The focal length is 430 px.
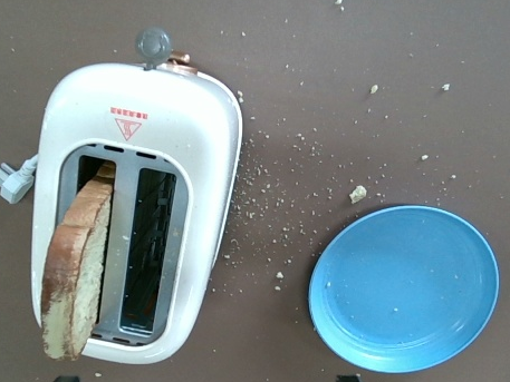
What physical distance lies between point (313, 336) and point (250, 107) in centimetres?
27.0

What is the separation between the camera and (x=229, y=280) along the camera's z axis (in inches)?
18.78

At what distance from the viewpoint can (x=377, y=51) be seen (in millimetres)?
419

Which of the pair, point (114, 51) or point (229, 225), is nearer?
point (114, 51)

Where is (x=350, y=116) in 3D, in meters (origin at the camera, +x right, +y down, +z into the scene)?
(0.093, -0.072, 0.433)

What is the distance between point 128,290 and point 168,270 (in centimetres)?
4.0

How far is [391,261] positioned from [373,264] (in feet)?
0.059

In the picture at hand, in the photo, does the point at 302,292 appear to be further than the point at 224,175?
Yes

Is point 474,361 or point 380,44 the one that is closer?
point 380,44

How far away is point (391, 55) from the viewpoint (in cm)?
42.0

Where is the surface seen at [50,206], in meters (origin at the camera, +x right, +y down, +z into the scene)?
(-0.140, 0.011, 0.289)

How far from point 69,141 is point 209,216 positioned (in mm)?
103

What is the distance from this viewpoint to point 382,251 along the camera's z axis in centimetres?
46.2

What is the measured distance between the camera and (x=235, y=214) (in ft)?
1.504

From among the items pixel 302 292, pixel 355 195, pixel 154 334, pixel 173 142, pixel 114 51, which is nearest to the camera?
pixel 173 142

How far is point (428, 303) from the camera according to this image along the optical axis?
1.565 feet

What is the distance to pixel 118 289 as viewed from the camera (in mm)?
307

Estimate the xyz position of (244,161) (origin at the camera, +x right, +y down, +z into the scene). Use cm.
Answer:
(-1.1, -2.9, 44.5)

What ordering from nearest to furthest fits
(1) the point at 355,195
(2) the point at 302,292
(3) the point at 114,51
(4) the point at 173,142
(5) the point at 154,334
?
(4) the point at 173,142
(5) the point at 154,334
(3) the point at 114,51
(1) the point at 355,195
(2) the point at 302,292

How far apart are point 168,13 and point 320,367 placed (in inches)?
16.49

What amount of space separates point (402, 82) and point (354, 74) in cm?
4.6

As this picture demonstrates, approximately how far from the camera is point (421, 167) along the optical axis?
44.5cm

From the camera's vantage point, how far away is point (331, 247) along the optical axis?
45.3 centimetres
